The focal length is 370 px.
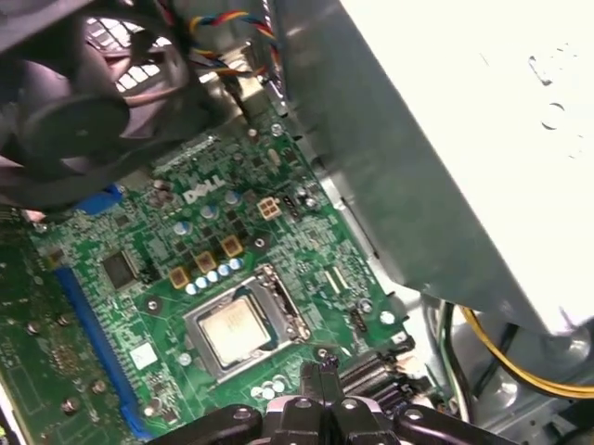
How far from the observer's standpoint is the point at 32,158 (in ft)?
0.481

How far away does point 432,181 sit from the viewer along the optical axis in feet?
0.304

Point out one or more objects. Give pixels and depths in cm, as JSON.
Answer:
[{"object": "grey metal box", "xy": [436, 158], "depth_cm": 8.3}, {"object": "socket", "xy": [243, 322], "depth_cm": 21.5}, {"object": "black fan", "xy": [70, 120], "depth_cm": 12.3}]

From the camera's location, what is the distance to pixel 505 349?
0.220m

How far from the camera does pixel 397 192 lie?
124 millimetres

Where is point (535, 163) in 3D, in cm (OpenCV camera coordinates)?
(5.3, -1.4, 8.1)

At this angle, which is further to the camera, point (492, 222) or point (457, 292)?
point (457, 292)

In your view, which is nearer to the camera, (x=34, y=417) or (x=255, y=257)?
(x=34, y=417)

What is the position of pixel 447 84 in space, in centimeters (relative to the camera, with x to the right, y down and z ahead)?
(3.5, -3.2, 8.3)

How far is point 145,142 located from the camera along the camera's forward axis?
17.2 cm

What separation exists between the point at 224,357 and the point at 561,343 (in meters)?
0.206

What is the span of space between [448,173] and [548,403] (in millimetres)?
212

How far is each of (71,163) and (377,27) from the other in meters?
0.141

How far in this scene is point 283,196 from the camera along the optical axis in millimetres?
225

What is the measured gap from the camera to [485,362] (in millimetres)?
223

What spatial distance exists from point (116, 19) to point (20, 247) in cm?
16.1

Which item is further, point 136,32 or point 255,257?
point 255,257

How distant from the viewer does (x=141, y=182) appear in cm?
22.5
